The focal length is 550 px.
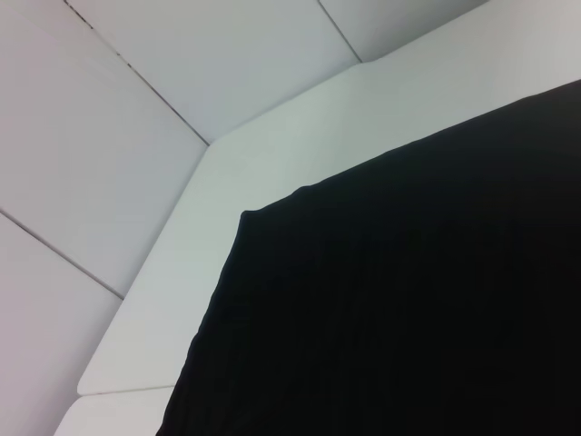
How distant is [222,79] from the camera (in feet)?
3.348

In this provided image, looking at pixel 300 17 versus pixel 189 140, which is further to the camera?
pixel 189 140

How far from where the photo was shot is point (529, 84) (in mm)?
603

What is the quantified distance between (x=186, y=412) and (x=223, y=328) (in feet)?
0.345

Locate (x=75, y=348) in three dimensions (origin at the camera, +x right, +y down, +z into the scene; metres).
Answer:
(-0.341, 0.199, 0.859)

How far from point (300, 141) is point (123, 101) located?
1.186 feet

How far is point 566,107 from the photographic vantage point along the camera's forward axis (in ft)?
1.762

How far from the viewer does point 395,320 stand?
499mm

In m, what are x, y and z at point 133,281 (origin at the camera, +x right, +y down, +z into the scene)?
(-0.281, 0.106, 0.958)

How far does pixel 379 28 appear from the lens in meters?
0.880

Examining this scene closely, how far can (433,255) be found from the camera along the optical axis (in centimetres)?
52.1

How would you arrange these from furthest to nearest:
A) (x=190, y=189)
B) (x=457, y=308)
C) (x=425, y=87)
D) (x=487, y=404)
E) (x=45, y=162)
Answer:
(x=190, y=189), (x=45, y=162), (x=425, y=87), (x=457, y=308), (x=487, y=404)

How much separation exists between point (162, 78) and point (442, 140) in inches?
24.17

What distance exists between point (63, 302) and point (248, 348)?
395mm

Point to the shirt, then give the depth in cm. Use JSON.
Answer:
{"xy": [408, 301], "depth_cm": 50.3}

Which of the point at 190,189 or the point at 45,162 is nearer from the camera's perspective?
the point at 45,162

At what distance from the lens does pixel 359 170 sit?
704 mm

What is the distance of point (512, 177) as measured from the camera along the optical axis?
0.521 metres
